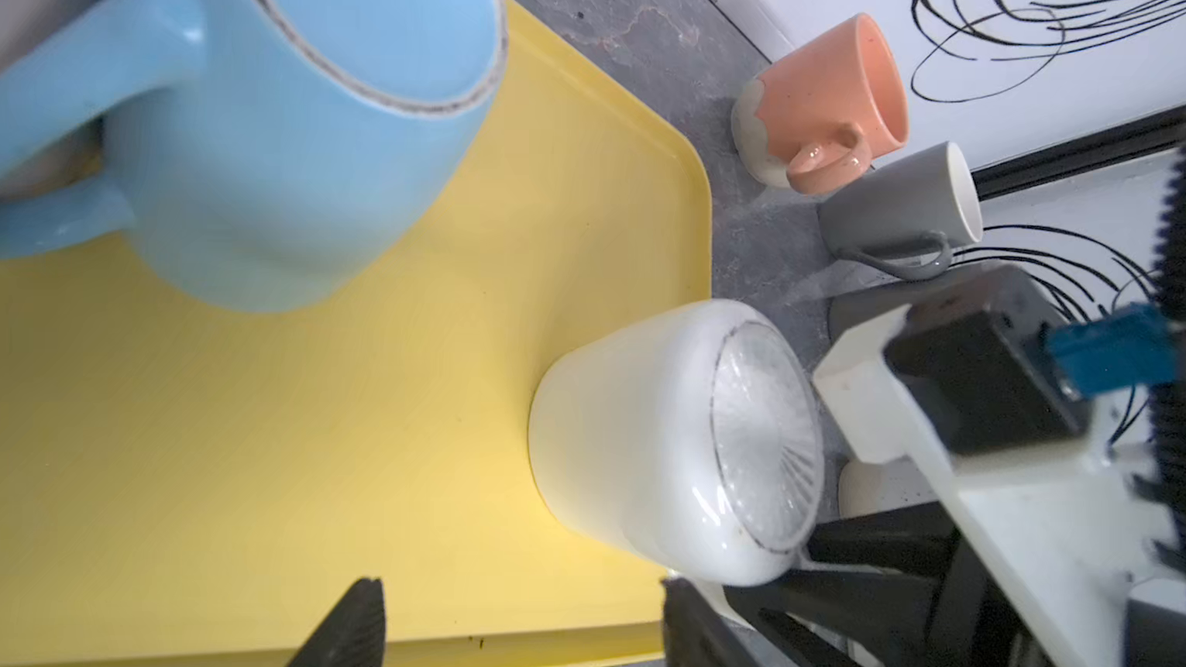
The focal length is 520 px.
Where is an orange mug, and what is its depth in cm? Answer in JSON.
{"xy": [820, 111], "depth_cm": 34.8}
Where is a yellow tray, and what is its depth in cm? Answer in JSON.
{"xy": [103, 479], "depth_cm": 13.6}
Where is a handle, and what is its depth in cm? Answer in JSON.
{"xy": [128, 49], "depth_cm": 8.4}
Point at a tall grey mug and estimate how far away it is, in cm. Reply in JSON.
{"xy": [909, 211], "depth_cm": 41.8}
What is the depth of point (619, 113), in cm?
30.6
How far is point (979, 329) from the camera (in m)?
0.112
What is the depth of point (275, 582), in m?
0.156
